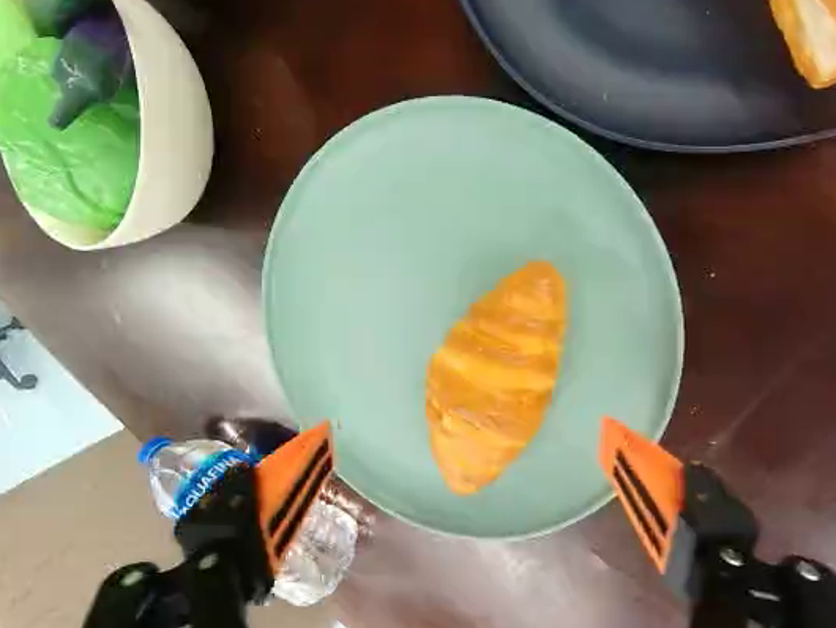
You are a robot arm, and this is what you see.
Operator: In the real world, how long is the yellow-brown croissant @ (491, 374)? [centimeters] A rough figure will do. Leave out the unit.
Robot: 13
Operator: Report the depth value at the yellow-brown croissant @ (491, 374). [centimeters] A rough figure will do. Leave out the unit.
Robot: 18
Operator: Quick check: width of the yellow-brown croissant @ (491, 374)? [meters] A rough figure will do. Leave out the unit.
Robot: 0.06
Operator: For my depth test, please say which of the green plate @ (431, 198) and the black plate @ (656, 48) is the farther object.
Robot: green plate
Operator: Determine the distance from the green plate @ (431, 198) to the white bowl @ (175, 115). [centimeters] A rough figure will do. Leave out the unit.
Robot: 15
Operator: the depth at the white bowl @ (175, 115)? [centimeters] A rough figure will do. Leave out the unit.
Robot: 21
